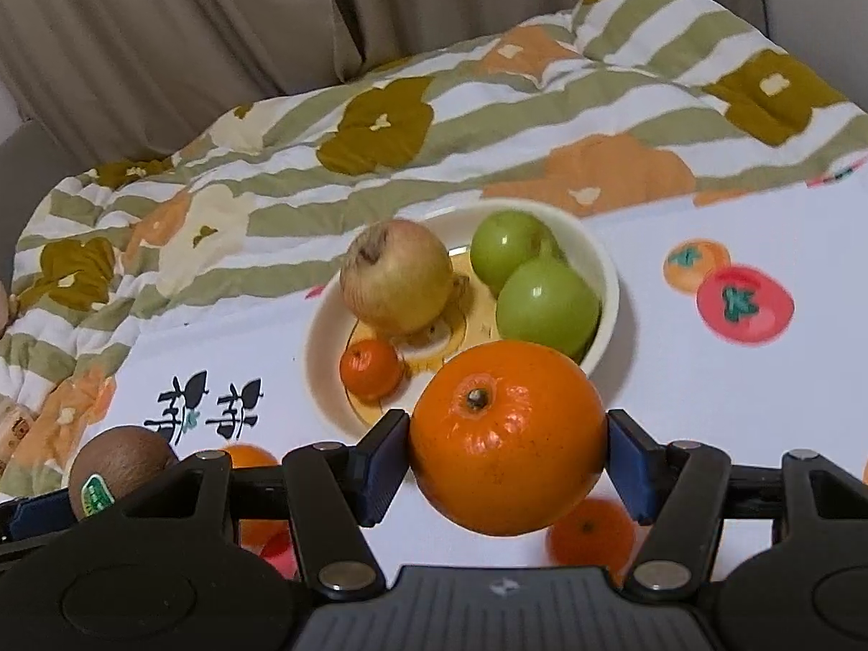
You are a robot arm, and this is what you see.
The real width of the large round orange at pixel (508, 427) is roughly 48 mm.
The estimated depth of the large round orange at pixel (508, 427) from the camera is 118 mm.
